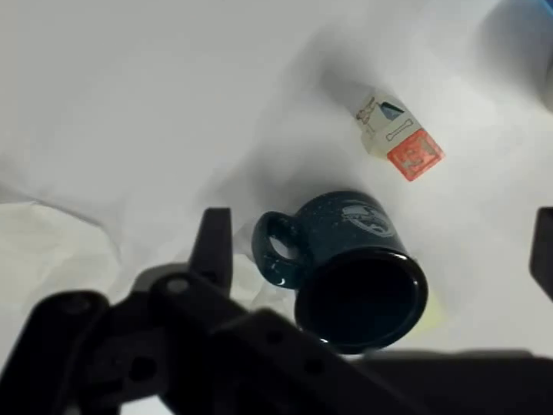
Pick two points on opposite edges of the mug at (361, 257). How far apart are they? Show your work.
Actual size ≈ 9.0 cm
Edges: (296, 299), (397, 235)
Apparent size = sqrt((397 - 296)^2 + (299 - 235)^2) = 120 px
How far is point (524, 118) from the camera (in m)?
0.475
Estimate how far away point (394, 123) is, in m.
0.384
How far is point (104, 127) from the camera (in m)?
0.437
